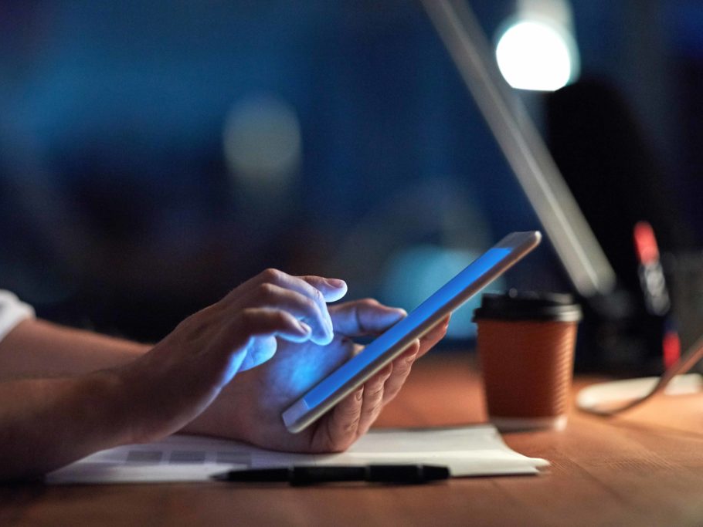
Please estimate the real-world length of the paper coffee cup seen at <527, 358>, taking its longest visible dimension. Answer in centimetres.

approximately 10.0 centimetres

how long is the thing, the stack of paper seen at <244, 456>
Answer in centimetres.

approximately 31.2 centimetres

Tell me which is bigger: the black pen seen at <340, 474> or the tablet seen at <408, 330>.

the tablet

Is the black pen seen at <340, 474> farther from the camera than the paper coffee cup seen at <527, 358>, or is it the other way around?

the paper coffee cup

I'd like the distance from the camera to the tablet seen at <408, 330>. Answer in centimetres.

approximately 70.8 centimetres

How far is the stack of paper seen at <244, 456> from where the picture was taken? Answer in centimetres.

approximately 78.4 centimetres

